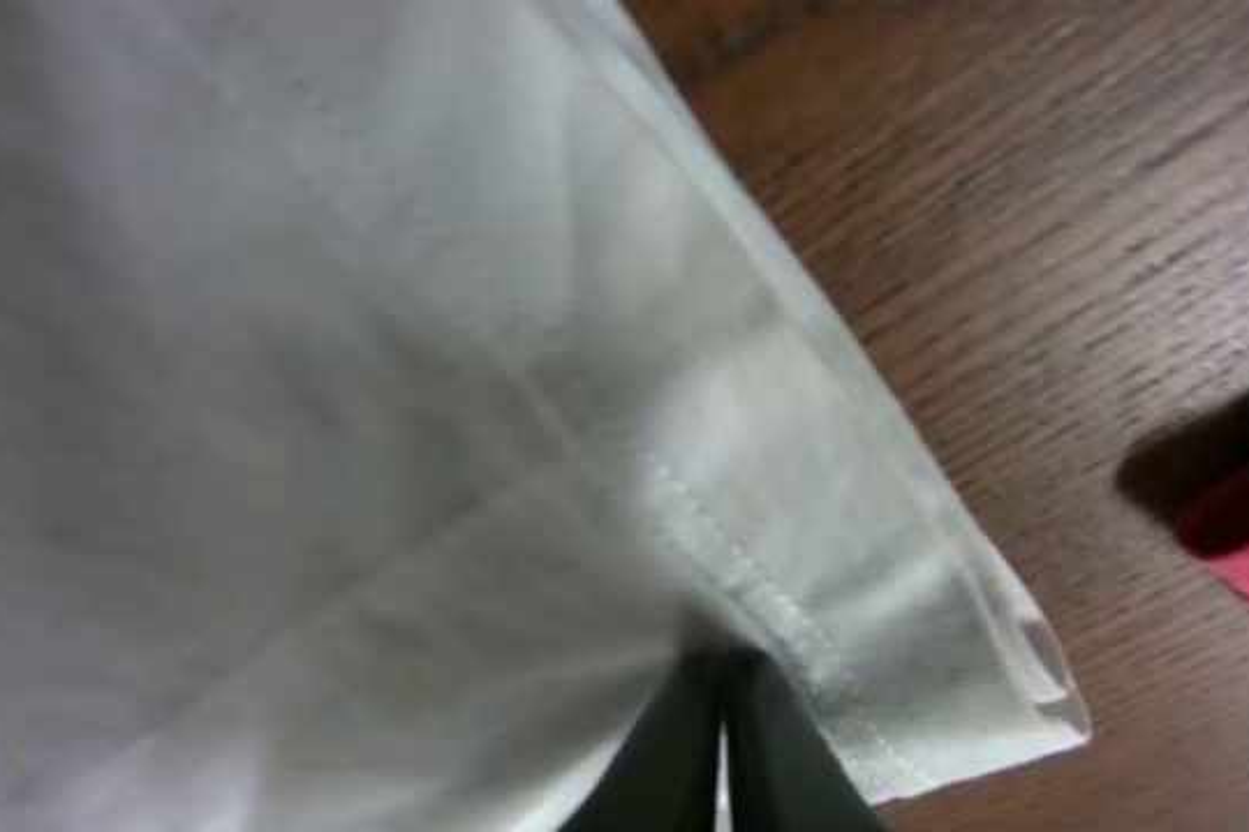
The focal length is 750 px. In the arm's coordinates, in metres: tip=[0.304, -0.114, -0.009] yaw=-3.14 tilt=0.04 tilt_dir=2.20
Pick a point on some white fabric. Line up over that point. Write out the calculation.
White fabric: pixel (454, 437)
Going straight down, the gripper lands at: (720, 684)
Gap right in the image ~ -0.028 m
Gap up in the image ~ 0.037 m
Image right, in the arm's axes = (cos(yaw), sin(yaw)) = (cos(-3.14), sin(-3.14)) = (-1.000, -0.002)
Image up, in the arm's axes = (-sin(yaw), cos(yaw)) = (0.002, -1.000)
Move = gap right * image right + gap up * image up = -0.028 * (-1.000, -0.002) + 0.037 * (0.002, -1.000) = (0.028, -0.037) m
New position = tip + move = (0.304, -0.114) + (0.028, -0.037) = (0.332, -0.151) m
Length of the move = sqrt(0.028**2 + (-0.037)**2) = 0.046 m
Lined up already (within 0.02 m)? 0.046 >= 0.02, so no
